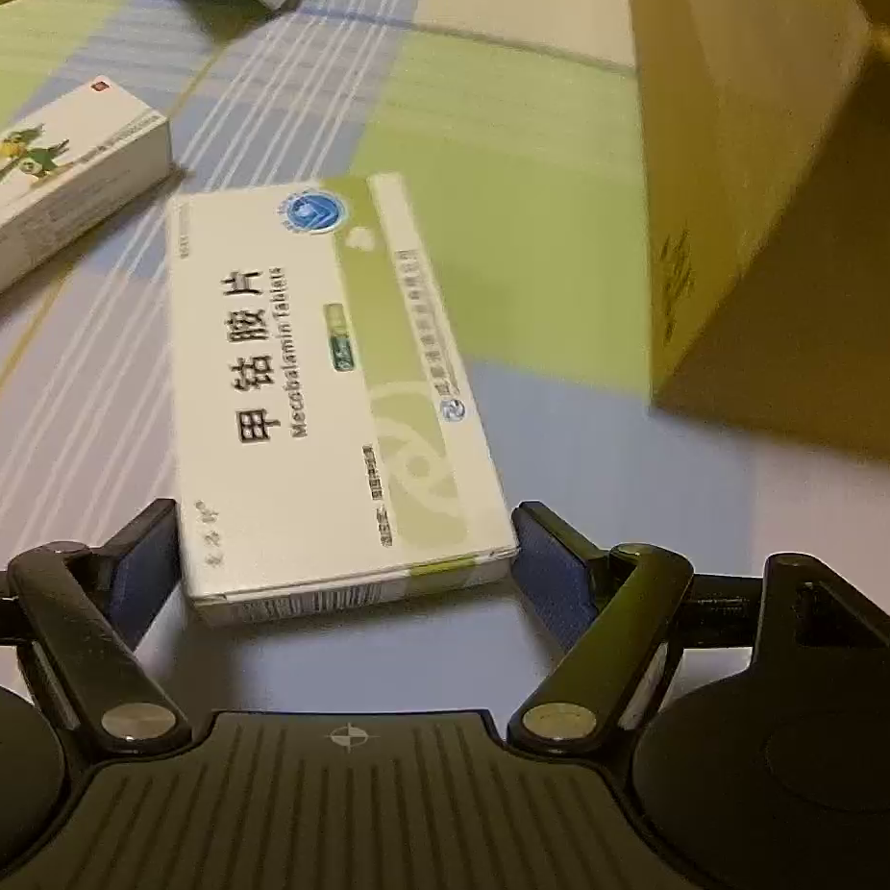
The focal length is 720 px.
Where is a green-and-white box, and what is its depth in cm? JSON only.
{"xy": [336, 468], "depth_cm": 13.4}
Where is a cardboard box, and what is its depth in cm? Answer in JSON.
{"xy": [880, 95], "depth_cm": 9.9}
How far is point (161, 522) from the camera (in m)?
0.124
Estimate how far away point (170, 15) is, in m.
0.311
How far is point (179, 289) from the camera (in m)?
0.163
